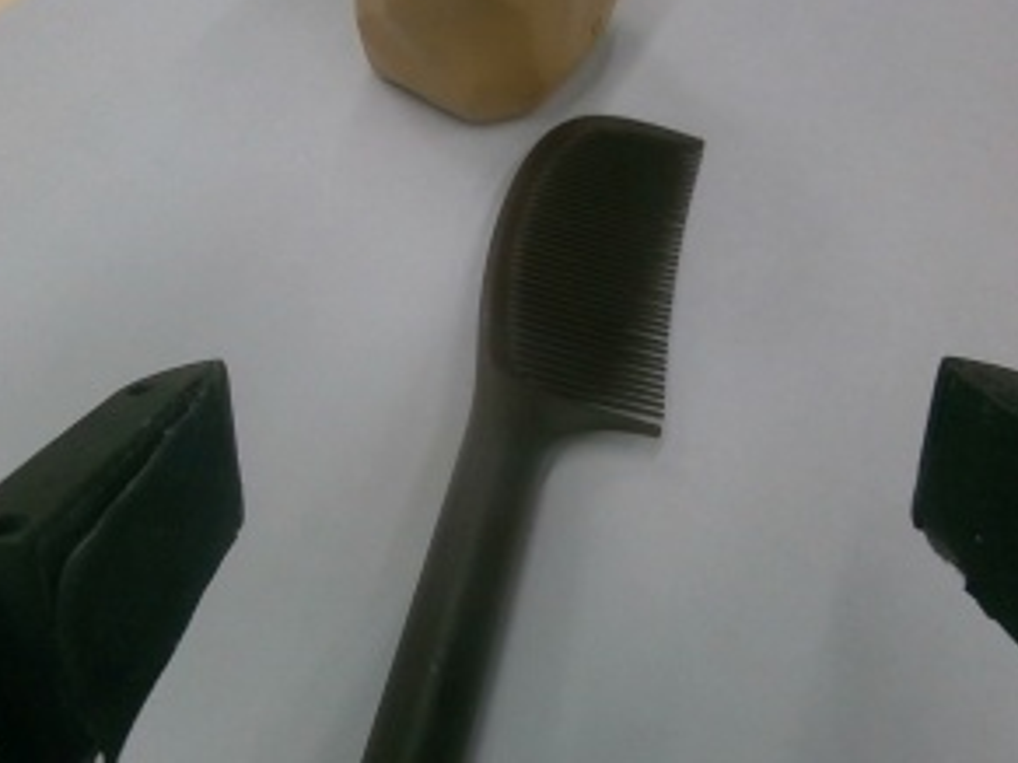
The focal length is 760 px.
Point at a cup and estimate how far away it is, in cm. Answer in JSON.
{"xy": [481, 12], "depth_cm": 20.1}
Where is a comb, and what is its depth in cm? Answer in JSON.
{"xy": [578, 299], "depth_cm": 20.1}
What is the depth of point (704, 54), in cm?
25.9
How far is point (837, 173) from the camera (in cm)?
23.3
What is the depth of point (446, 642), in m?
0.152
